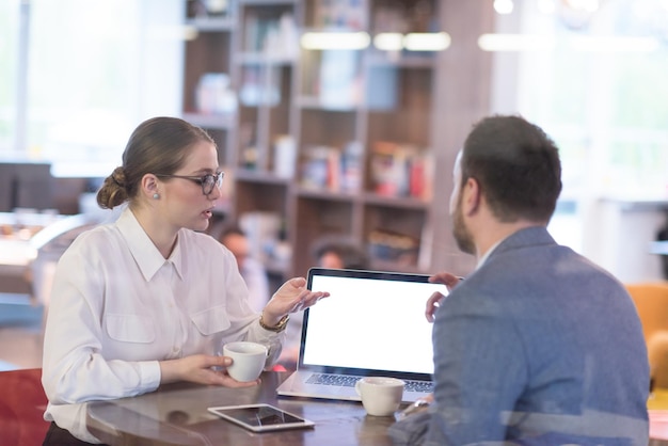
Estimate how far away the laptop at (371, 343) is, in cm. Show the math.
Edges: (277, 390), (433, 390)
Physical size ~ 30.0 cm
Apparent size = 433 - 277 = 156 px
Focal length ~ 980 px
Distance from the camera = focal length * physical size / apparent size = 980 * 30.0 / 156 = 188.5 cm
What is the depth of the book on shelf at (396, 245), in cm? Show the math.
Edges: (368, 241), (417, 252)
Physical size ~ 25.4 cm
Apparent size = sqrt((417 - 368)**2 + (252 - 241)**2) = 50 px
Distance from the camera = focal length * physical size / apparent size = 980 * 25.4 / 50 = 497.8 cm
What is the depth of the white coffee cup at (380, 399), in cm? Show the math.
Edges: (355, 385), (404, 385)
Physical size ~ 8.4 cm
Apparent size = 404 - 355 = 49 px
Distance from the camera = focal length * physical size / apparent size = 980 * 8.4 / 49 = 168.0 cm
